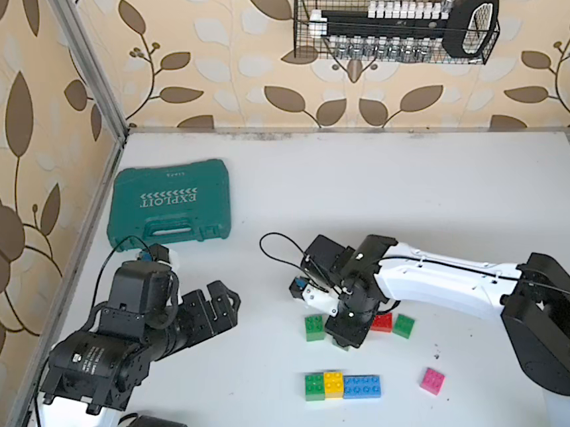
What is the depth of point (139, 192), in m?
1.05
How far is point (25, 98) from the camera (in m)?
0.91
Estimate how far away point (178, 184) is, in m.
1.07
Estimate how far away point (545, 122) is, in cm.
124.3
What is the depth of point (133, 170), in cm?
109.2
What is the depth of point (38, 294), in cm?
94.7
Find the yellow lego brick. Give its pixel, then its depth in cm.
(334, 380), 81.6 cm
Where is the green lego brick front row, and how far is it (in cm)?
(314, 384), 81.4 cm
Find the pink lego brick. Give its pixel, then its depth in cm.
(432, 381), 83.0 cm
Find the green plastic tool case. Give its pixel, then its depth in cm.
(191, 202), 103.2 cm
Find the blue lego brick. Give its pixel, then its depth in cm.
(353, 386), 83.0 cm
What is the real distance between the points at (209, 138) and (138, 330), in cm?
75.0
